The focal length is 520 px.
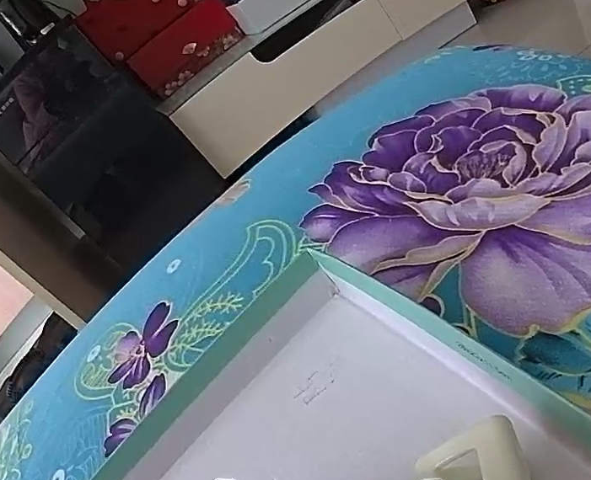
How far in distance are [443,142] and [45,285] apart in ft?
2.947

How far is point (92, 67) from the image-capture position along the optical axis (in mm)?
1084

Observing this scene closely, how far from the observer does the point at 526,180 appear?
0.787 feet

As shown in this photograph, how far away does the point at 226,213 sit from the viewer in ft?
1.273

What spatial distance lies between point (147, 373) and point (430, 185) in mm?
207

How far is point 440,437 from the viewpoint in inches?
6.75

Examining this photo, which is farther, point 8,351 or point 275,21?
point 8,351

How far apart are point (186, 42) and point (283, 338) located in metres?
1.280

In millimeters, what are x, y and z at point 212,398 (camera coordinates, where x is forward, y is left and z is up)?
(247, 42, -78)

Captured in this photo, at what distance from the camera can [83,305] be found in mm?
1074

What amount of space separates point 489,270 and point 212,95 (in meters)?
1.137

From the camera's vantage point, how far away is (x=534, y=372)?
0.549ft

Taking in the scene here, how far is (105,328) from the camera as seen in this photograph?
1.264 feet

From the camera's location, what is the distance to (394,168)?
0.309 metres

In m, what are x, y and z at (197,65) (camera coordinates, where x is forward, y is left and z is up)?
(1.378, 0.271, 0.499)

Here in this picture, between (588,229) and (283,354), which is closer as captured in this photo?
(588,229)

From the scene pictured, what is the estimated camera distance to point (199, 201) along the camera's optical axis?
130.9 centimetres

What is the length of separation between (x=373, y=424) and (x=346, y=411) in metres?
0.016

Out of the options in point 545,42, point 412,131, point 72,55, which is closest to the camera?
point 412,131

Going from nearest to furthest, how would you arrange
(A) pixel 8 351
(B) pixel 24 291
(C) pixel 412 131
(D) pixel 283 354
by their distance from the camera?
(D) pixel 283 354
(C) pixel 412 131
(B) pixel 24 291
(A) pixel 8 351

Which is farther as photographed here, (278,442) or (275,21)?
(275,21)

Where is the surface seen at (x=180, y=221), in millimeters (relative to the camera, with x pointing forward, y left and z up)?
(1305, 291, 53)

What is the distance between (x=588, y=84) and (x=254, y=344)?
248mm
